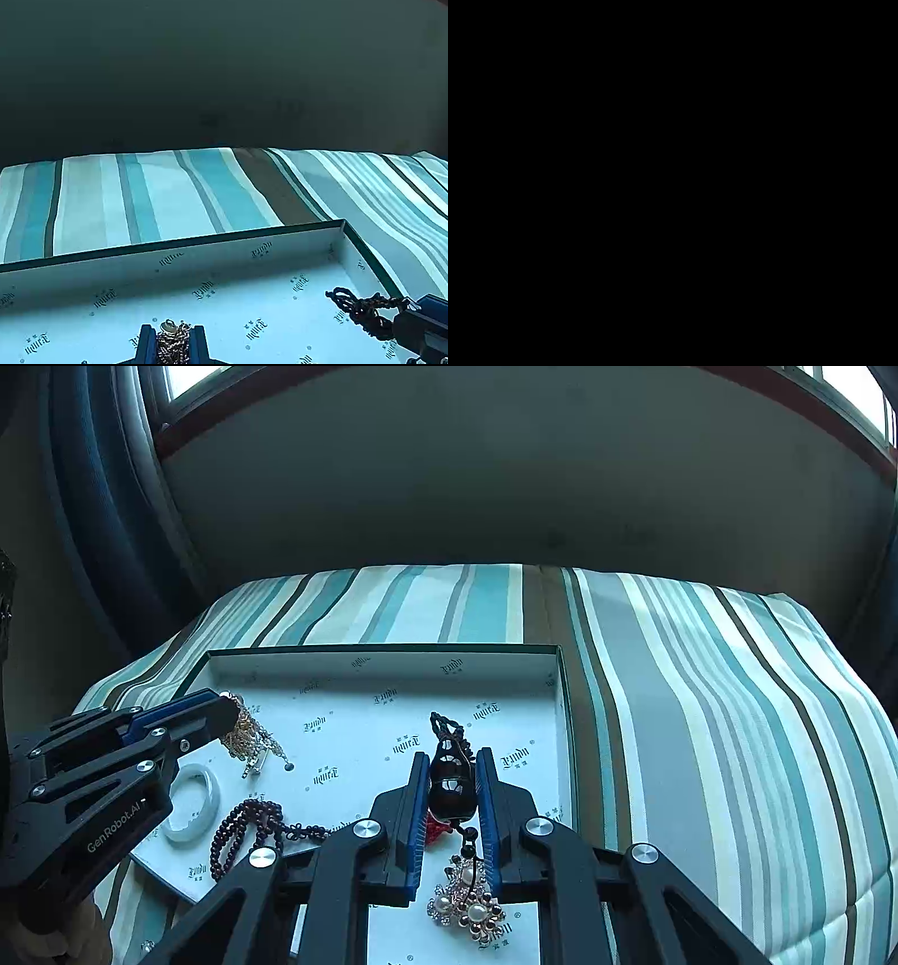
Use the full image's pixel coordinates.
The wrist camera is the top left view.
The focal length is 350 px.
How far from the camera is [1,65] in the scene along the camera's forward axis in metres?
0.50

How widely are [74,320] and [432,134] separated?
112.2 cm

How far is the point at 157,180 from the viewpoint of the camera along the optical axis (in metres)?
0.36

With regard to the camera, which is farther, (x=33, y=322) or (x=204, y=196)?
(x=204, y=196)

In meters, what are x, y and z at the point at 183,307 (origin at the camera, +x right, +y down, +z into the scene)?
(-0.028, 0.087, 0.232)

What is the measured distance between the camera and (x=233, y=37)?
63.0cm

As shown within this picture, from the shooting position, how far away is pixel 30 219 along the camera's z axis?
0.30 m

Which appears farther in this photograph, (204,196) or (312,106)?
(312,106)

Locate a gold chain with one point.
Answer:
(172,359)

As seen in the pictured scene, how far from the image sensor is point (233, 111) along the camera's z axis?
2.365 ft

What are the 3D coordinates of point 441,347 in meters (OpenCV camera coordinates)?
(0.096, 0.062, 0.114)

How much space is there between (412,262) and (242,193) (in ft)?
0.64

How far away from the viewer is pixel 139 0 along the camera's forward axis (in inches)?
21.01

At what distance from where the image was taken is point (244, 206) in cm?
35.5

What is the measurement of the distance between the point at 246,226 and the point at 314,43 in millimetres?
531

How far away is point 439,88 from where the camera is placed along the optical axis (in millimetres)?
870

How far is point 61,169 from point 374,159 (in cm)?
46.3
